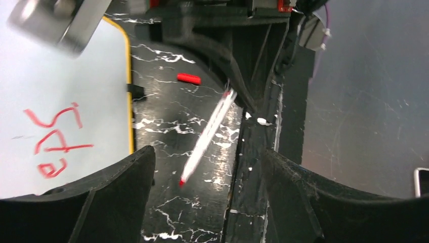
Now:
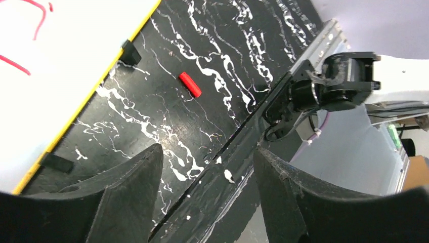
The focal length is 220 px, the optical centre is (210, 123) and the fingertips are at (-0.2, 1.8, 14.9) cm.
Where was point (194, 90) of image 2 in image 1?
[194, 80]
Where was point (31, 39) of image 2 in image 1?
[79, 128]
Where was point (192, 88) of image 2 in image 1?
[192, 79]
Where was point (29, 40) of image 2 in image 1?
[79, 129]
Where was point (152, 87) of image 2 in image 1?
[165, 100]
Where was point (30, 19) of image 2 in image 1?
[72, 119]
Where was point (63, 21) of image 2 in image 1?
[86, 106]
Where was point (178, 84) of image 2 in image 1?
[181, 84]
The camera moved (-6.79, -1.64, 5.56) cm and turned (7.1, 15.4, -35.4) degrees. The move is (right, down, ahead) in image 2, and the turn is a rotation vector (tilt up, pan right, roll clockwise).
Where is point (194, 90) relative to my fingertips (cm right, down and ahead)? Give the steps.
Same point in image 1: (194, 80)
Lens distortion: small
With the camera's turn undone = (194, 80) rotated by (-7.1, -15.4, 35.4) degrees = (158, 86)
Disparity in x = 158 − 194 = -36 px
Pixels from centre = 158 − 210 = -52 px
Depth = (focal length × move right − pixels from centre × move ahead) ÷ disparity = (220 × (-6.79) − (-52) × 5.56) ÷ (-36) = (-1493.8 − (-289.12)) ÷ (-36) = -1204.68 ÷ (-36) = 33.5 cm
Right of the camera = (x − centre x) × depth ÷ focal length = (194 − 210) × 33.5 ÷ 220 = -2.4 cm
Down from the camera = (y − centre y) × depth ÷ focal length = (90 − 123) × 33.5 ÷ 220 = -5.0 cm
From the fingertips = (right, down, depth) − fingertips = (-2.4, -5.0, 33.5) − (-0.2, 1.8, 14.9) = (-2.2, -6.8, 18.6) cm
Between the fingers? no
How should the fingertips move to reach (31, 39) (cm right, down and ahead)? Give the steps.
Same point in image 1: (79, 128)
Lens distortion: small, but the parallax is too slight for a reliable depth
Estimated depth ≈ 16.5 cm
Right of the camera ≈ -13.7 cm
Down from the camera ≈ -6.4 cm
From the fingertips = (right, down, depth) − fingertips = (-13.7, -6.4, 16.5) − (-0.2, 1.8, 14.9) = (-13.5, -8.2, 1.6) cm
Between the fingers? no
